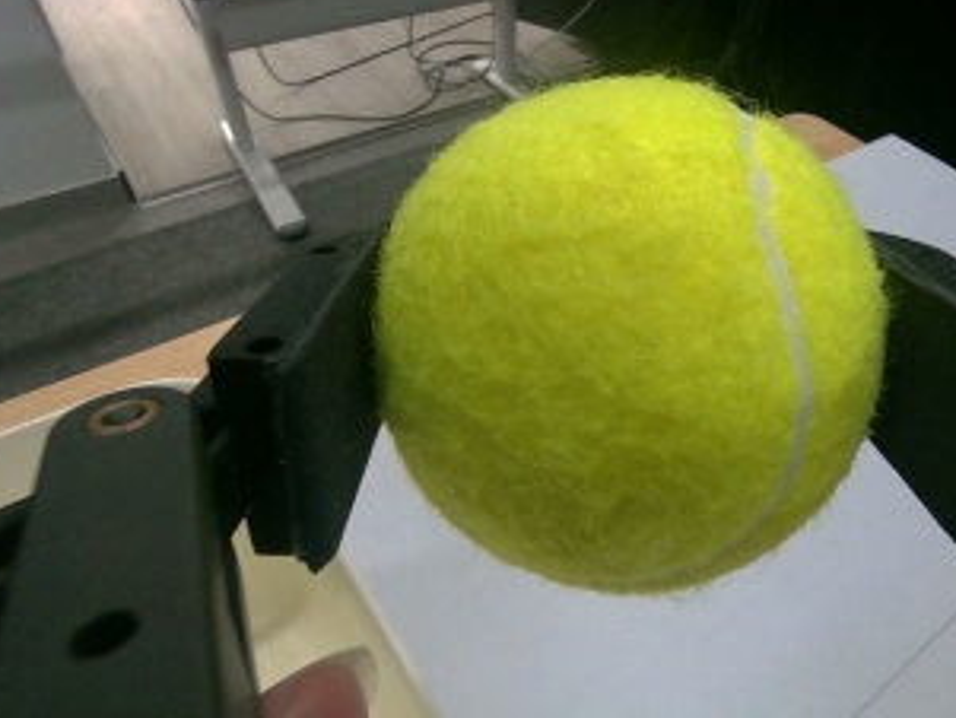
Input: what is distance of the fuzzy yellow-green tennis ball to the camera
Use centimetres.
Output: 7.7 cm
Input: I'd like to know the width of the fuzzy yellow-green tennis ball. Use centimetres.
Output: 6.6 cm
